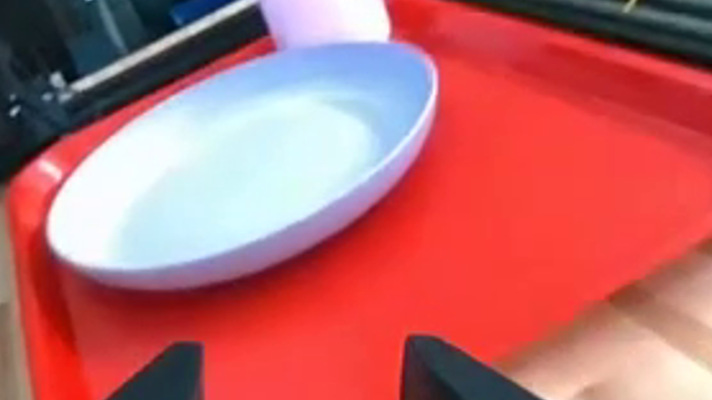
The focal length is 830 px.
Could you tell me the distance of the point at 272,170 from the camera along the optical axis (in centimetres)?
52.4

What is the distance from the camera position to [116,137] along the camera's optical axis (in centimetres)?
57.9

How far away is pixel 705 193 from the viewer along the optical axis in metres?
0.384

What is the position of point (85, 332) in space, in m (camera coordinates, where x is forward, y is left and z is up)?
(0.447, 0.152, -0.074)

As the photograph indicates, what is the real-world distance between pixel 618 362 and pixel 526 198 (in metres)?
0.121

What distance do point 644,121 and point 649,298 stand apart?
0.134 meters

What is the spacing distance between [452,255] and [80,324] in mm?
211

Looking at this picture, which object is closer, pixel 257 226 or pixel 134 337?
pixel 134 337

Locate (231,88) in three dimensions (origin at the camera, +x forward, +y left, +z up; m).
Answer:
(0.605, 0.093, 0.081)

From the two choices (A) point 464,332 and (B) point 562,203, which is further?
(B) point 562,203

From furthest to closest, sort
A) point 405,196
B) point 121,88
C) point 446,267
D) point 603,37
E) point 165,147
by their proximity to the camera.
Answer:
point 121,88
point 165,147
point 603,37
point 405,196
point 446,267

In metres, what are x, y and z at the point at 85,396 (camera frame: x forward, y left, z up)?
(0.393, 0.134, -0.098)

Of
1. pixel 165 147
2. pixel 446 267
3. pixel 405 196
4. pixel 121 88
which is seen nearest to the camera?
pixel 446 267

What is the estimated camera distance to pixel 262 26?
30.09 inches

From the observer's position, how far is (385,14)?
629mm

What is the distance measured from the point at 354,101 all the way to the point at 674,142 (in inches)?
8.09

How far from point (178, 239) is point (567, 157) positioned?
0.221 meters

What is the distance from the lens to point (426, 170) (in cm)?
47.7

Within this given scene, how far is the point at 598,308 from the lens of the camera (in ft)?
1.137

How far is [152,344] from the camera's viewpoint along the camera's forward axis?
16.35 inches

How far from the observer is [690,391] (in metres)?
0.301

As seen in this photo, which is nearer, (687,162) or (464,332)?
(464,332)

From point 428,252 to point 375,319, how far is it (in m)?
0.048
